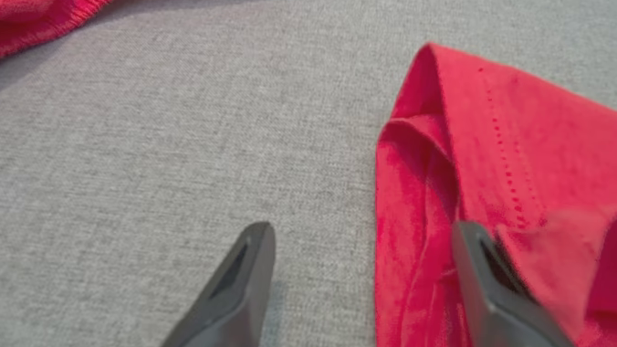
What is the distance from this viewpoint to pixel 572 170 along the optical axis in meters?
0.117

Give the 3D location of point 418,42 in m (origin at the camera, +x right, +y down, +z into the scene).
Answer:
(0.047, -0.056, 0.191)

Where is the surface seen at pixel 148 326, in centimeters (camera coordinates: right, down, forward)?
(-3.9, 3.8, 11.4)

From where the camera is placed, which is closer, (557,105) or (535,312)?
(535,312)

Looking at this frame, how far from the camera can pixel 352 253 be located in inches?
4.85

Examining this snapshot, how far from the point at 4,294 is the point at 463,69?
0.140 metres

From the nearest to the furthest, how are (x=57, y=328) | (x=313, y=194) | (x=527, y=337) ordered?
(x=527, y=337) < (x=57, y=328) < (x=313, y=194)

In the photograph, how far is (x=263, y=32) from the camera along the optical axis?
7.75 inches

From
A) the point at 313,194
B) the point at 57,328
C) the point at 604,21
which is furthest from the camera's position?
the point at 604,21

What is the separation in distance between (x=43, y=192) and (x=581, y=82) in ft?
0.645

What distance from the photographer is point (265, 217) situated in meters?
0.133

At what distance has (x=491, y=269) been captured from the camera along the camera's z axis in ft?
0.274

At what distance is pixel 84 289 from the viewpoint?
12.2cm

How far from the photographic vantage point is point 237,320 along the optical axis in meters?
0.079

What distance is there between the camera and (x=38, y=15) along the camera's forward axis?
0.620ft

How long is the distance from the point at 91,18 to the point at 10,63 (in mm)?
38

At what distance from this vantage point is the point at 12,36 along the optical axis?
0.607 feet

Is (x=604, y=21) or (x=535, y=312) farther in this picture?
(x=604, y=21)

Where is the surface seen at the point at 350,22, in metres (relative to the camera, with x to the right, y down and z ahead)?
(0.019, -0.067, 0.203)

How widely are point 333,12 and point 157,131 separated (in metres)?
0.099

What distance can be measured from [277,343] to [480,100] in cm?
8.7

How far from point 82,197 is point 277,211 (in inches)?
2.29

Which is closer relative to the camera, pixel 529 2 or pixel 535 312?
pixel 535 312
